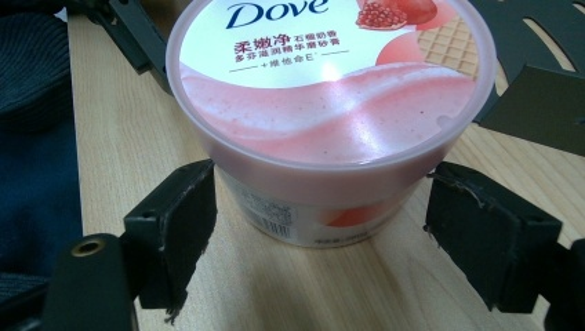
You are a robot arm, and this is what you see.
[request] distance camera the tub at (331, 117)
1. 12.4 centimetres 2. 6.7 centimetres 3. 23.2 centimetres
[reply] 2
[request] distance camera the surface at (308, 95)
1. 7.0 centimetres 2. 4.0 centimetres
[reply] 1
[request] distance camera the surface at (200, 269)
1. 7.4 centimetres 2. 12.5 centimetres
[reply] 2
